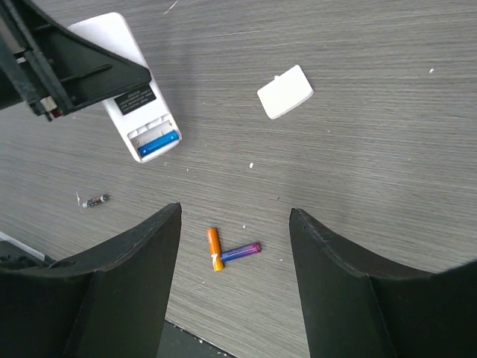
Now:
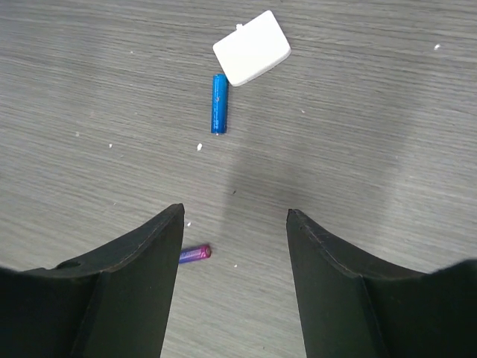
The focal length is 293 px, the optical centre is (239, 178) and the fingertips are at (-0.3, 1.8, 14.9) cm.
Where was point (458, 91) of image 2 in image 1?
[455, 101]
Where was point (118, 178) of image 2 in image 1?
[192, 194]
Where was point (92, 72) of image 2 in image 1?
[176, 119]
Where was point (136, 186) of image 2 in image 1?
[205, 199]
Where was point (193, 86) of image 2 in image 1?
[246, 121]
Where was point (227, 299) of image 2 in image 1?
[275, 290]
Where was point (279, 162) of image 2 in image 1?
[312, 171]
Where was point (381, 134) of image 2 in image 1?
[393, 142]
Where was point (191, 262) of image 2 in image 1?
[243, 257]
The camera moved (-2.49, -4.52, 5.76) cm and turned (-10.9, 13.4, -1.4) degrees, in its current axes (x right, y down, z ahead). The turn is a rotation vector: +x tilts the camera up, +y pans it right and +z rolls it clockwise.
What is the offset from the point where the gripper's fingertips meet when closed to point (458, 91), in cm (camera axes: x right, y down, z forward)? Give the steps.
Same point in image 1: (455, 101)
Lens distortion: small
With the camera's turn undone = (455, 101) rotated by (10.9, -13.4, 1.4) degrees = (375, 57)
Parallax in x = 375 − 458 = -83 px
Pixels from centre = 375 − 239 = 136 px
Depth = (focal length × move right − pixels from centre × move ahead) / parallax = (293 × (-2.49) − 136 × 5.76) / (-83) = (-729.57 − 783.36) / (-83) = -1512.93 / (-83) = 18.2 cm
Right of the camera ≈ 13.8 cm
Down from the camera ≈ -5.5 cm
Offset = (right, down, depth) − fingertips = (13.8, -5.5, 18.2) − (-0.3, 1.8, 14.9) = (14.1, -7.3, 3.3) cm
Between the fingers? no
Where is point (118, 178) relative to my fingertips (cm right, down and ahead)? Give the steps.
Same point in image 1: (192, 194)
Lens distortion: small
With the camera's turn undone = (192, 194) rotated by (10.9, -13.4, 1.4) degrees = (117, 135)
Parallax in y = 135 − 178 = -43 px
Pixels from centre = 135 − 178 = -43 px
Depth = (focal length × move down − pixels from centre × move ahead) / parallax = (293 × (-4.52) − (-43) × 5.76) / (-43) = (-1324.36 − (-247.68)) / (-43) = -1076.68 / (-43) = 25.0 cm
Right of the camera = (x − centre x) × depth / focal length = (118 − 239) × 25.0 / 293 = -10.3 cm
Down from the camera = (y − centre y) × depth / focal length = (178 − 178) × 25.0 / 293 = 0.0 cm
Offset = (right, down, depth) − fingertips = (-10.3, 0.0, 25.0) − (-0.3, 1.8, 14.9) = (-10.0, -1.8, 10.1) cm
Between the fingers? no
